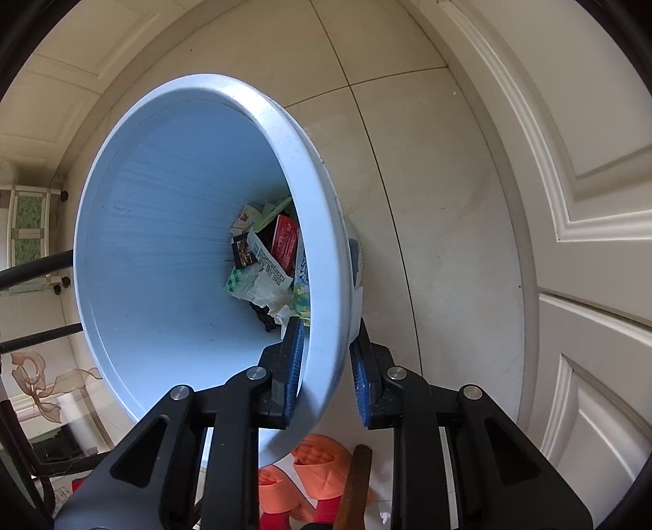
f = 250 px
Which has the larger depth value, the spot at pixel x=179, y=405 or the spot at pixel x=368, y=316? Return JSON. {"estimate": "spot at pixel x=368, y=316"}
Which is nearer to us in this shot, the spot at pixel x=525, y=373 or the spot at pixel x=126, y=254? Return JSON. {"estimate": "spot at pixel x=126, y=254"}
Give the depth of the spot at pixel x=238, y=277 relative to the camera. Answer in meters. Return JSON. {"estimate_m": 0.329}
what is distance of the spot at pixel x=525, y=367 to the camera
Answer in meters. Return JSON. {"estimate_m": 0.282}
